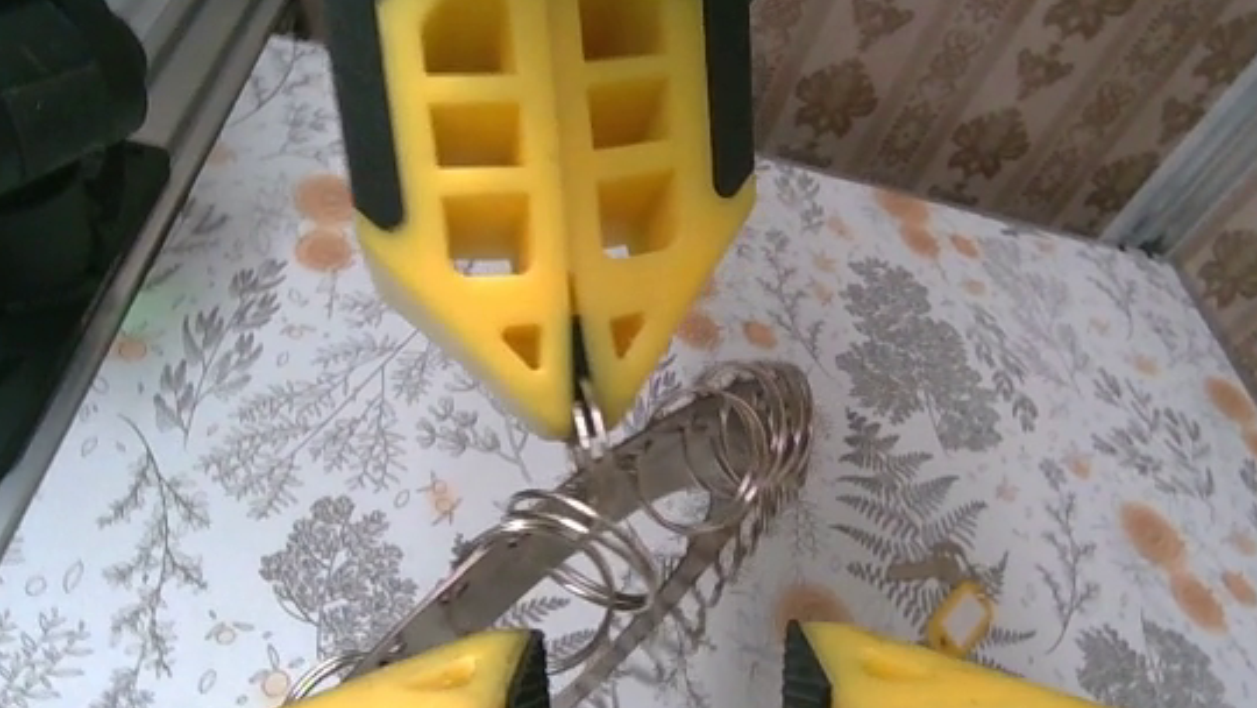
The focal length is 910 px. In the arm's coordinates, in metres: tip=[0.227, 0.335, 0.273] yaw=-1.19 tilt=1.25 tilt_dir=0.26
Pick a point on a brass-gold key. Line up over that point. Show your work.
Brass-gold key: pixel (957, 620)
Going straight down, the gripper lands: below the picture
Error right in the picture ≈ 0.240 m
Error up in the picture ≈ 0.164 m
Picture right, in the arm's axes = (cos(yaw), sin(yaw)) = (cos(-1.19), sin(-1.19)) = (0.372, -0.928)
Picture up, in the arm's axes = (-sin(yaw), cos(yaw)) = (0.928, 0.372)
Move = error right · picture right + error up · picture up = 0.240 · (0.372, -0.928) + 0.164 · (0.928, 0.372) = (0.241, -0.162) m
Goal = tip + move = (0.227, 0.335) + (0.241, -0.162) = (0.468, 0.173) m
Length of the move = √(0.241² + (-0.162)²) = 0.290 m
Lined up before the move (within 0.02 m)? 0.290 ≥ 0.02, so no
